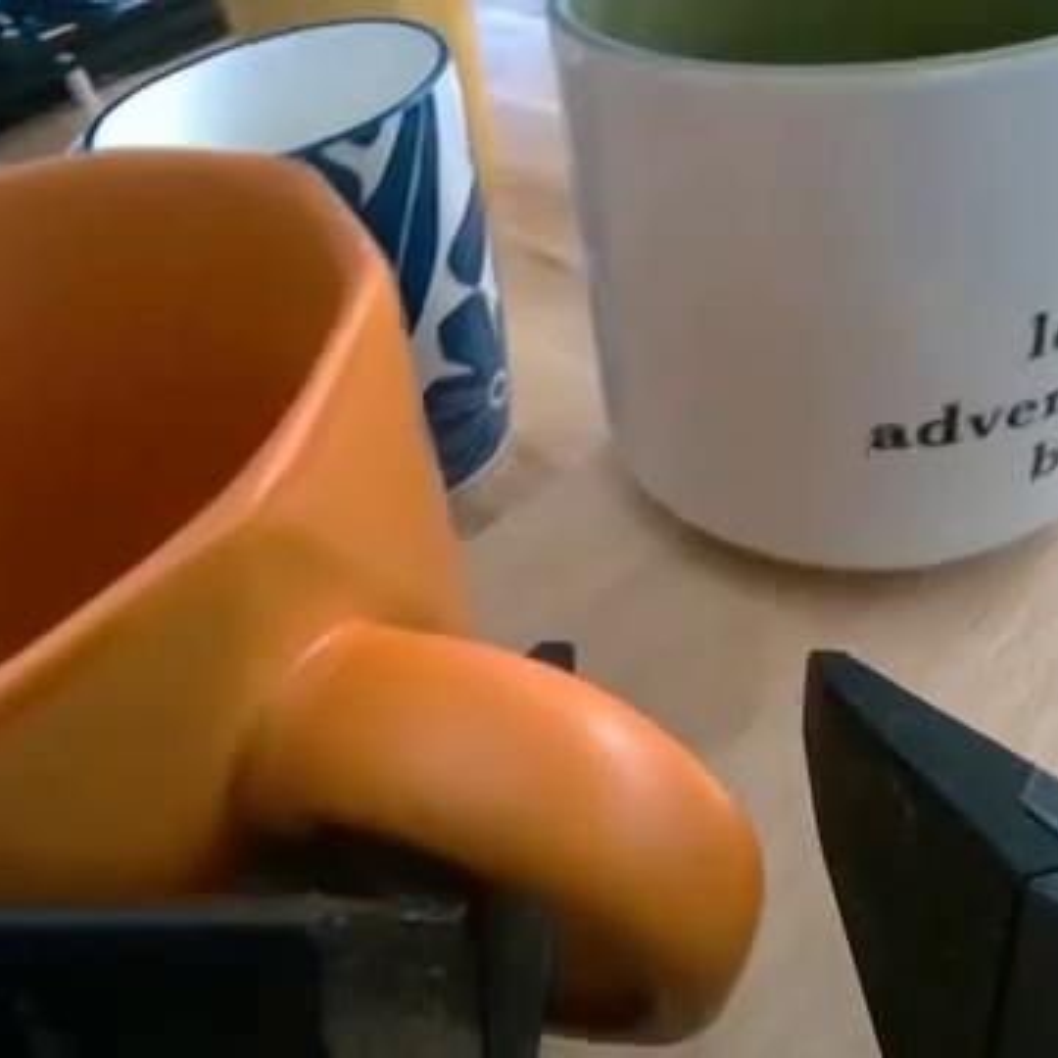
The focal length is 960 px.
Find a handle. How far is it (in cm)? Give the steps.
Location: (527, 809)
Edges: (296, 669), (743, 969)
Apparent size = sqrt((743 - 296)**2 + (969 - 669)**2) = 538 px
Actual size ~ 3.5 cm
Distance from the camera = focal length * actual size / apparent size = 960 * 3.5 / 538 = 6.2 cm
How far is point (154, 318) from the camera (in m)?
0.11
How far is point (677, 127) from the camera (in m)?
0.12
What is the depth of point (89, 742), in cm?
5.6
